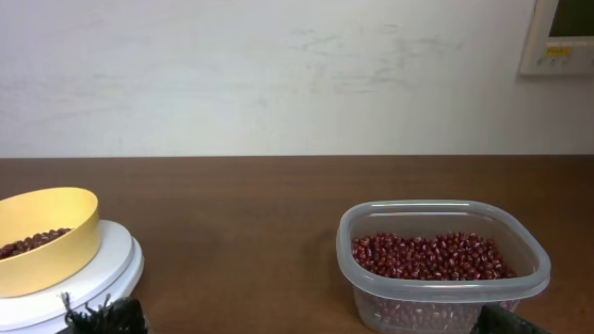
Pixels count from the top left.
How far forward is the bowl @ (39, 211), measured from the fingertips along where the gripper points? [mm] Approx. 235 mm.
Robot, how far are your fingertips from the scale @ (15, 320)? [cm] Estimated at 30.0 cm.
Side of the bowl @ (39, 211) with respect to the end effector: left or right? Left, I think.
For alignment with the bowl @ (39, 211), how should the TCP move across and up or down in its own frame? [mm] Go 280 mm left and 93 mm down.
